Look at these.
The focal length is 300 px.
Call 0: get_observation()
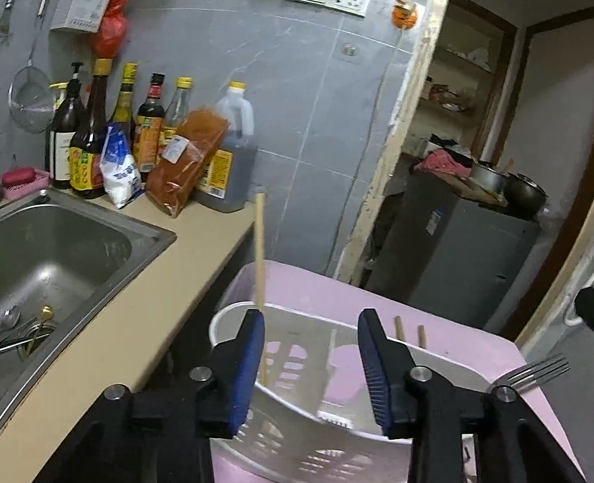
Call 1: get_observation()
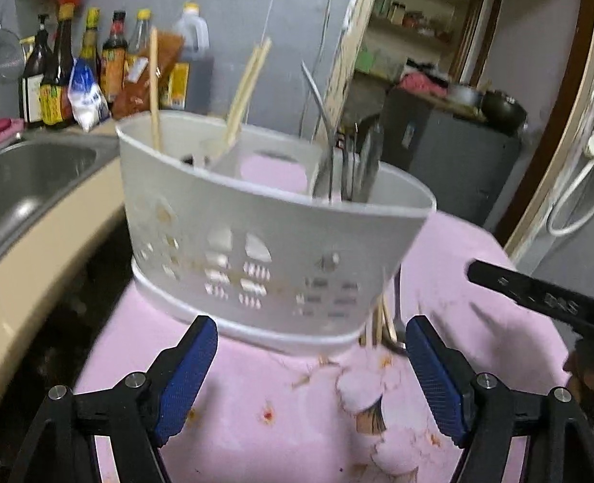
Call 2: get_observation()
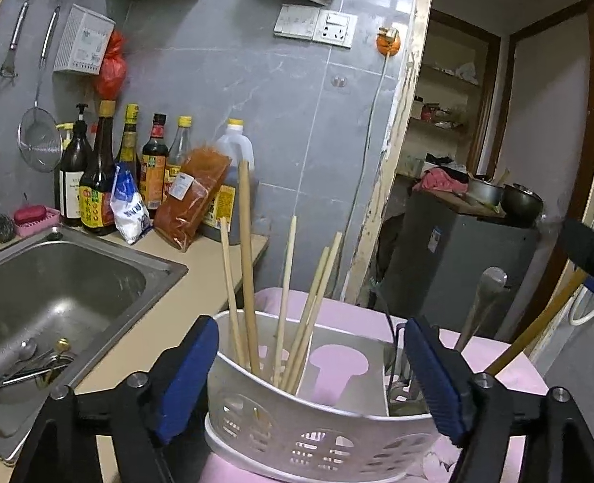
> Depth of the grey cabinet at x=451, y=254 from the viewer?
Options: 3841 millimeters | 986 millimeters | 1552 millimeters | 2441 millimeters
986 millimeters
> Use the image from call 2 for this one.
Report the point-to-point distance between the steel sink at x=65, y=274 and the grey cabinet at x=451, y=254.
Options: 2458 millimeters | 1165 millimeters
1165 millimeters
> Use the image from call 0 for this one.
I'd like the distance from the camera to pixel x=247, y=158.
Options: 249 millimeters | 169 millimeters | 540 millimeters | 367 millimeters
540 millimeters
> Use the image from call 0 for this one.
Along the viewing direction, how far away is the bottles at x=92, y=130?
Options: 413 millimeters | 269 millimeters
413 millimeters
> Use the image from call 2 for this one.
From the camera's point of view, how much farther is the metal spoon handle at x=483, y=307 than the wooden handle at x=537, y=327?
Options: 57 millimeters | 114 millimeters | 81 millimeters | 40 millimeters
40 millimeters
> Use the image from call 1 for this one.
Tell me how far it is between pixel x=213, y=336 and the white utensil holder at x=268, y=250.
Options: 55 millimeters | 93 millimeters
55 millimeters
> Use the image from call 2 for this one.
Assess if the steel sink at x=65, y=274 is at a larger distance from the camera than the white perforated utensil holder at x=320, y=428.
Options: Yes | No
Yes
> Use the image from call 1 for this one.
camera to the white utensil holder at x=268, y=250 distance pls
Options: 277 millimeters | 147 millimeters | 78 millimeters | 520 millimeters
147 millimeters
